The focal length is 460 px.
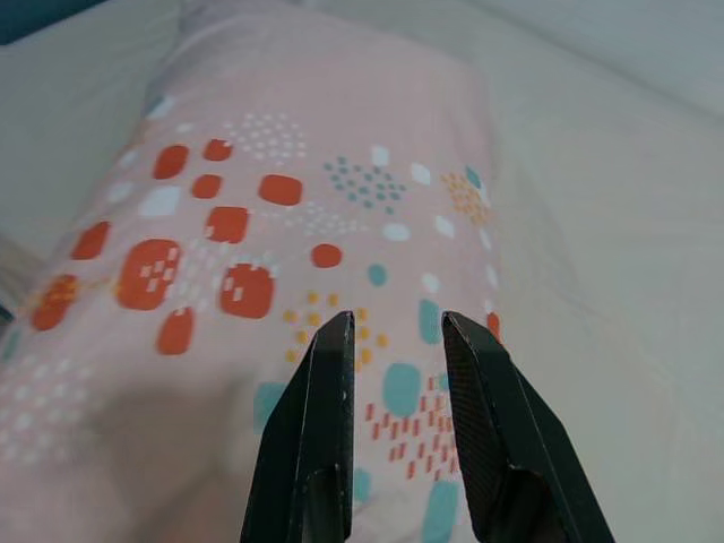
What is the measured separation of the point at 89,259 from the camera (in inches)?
10.53

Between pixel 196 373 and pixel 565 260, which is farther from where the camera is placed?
pixel 565 260

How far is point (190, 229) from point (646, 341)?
443 mm

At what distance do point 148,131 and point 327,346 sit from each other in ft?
1.031

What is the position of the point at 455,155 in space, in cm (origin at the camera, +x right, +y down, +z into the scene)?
(8.0, -9.4, 39.0)

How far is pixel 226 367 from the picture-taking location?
239 mm

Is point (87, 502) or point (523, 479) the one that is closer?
point (523, 479)

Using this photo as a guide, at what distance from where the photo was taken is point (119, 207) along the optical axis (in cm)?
29.2

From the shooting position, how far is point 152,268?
10.37 inches

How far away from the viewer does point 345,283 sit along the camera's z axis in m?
0.273

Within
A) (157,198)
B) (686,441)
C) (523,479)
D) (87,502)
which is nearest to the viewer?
(523,479)

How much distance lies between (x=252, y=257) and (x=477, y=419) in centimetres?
21.1

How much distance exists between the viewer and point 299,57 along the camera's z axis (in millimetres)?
415

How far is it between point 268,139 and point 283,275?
4.74 inches

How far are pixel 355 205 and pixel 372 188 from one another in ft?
0.075

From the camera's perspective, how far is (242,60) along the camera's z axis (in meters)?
0.397

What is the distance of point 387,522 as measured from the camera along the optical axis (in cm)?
22.2

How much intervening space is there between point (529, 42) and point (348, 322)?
89.0 cm

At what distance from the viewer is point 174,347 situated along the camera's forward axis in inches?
9.52

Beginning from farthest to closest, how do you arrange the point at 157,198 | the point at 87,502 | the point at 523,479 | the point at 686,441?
the point at 686,441 > the point at 157,198 > the point at 87,502 > the point at 523,479

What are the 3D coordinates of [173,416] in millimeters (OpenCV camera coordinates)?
(-94, 76, 228)

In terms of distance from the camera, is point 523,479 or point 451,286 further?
point 451,286

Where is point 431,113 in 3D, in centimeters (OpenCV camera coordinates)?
(6.4, -13.9, 41.8)
